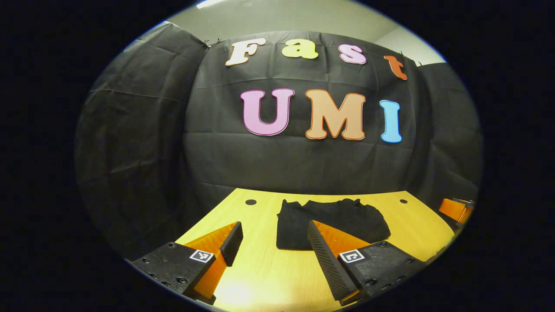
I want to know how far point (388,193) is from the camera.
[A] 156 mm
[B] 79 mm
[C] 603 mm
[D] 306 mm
[C] 603 mm

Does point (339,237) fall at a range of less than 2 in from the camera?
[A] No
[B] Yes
[A] No

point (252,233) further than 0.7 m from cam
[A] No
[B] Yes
[A] No

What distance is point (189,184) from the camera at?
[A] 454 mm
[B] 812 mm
[B] 812 mm

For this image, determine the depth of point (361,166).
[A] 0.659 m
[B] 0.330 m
[A] 0.659 m

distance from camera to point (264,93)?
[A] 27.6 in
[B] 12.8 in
[A] 27.6 in

